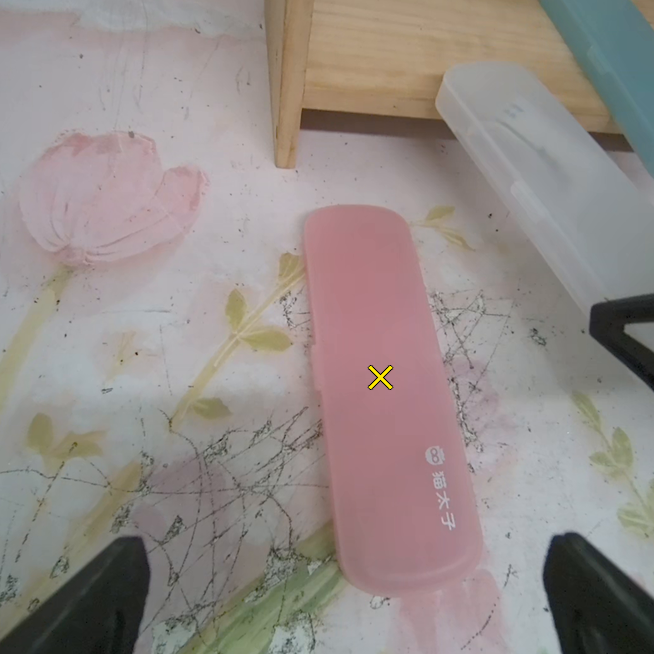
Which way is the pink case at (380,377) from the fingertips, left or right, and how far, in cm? right by 1.9
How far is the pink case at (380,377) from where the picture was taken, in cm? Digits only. 24.3
